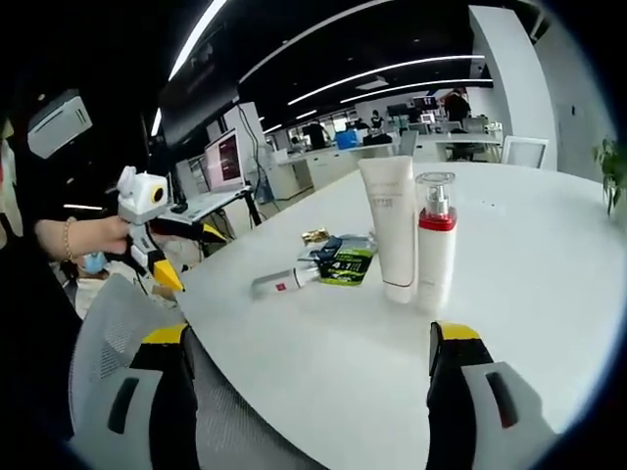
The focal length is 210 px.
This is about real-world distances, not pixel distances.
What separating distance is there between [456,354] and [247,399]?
0.745 ft

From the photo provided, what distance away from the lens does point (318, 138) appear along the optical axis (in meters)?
4.522

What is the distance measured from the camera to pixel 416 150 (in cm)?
191.3

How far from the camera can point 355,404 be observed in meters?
0.150

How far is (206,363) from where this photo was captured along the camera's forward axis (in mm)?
237

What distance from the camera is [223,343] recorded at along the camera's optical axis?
0.269m

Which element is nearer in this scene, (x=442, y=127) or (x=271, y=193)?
(x=442, y=127)

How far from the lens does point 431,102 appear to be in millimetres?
3553

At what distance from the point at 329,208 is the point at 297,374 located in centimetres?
55.2

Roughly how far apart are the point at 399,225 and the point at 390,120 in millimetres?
5876

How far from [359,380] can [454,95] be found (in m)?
4.902

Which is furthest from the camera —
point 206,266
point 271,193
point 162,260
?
point 271,193

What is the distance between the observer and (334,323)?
26.0cm

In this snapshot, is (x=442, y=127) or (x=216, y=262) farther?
(x=442, y=127)

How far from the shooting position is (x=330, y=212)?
25.16 inches

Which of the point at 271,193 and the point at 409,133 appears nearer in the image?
the point at 409,133

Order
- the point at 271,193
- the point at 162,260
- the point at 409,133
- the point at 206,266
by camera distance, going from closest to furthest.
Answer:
the point at 162,260, the point at 206,266, the point at 409,133, the point at 271,193

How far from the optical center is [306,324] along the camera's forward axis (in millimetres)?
273

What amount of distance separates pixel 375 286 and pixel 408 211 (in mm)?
148

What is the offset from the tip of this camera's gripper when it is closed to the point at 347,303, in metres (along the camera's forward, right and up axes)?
(0.160, 0.042, -0.043)

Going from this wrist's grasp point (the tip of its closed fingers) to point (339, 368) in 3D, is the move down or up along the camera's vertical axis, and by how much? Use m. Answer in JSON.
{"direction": "down", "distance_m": 0.094}

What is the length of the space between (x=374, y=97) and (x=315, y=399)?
20.636ft

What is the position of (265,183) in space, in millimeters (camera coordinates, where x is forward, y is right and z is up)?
(4050, -912, 1057)

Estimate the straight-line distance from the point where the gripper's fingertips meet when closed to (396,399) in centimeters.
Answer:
12.6

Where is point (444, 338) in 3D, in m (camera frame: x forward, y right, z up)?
(0.071, 0.061, -0.047)

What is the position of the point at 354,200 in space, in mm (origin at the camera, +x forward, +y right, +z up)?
(691, 148, 121)

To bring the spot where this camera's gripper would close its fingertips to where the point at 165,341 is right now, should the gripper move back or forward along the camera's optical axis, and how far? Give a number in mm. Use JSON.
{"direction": "back", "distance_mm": 54}
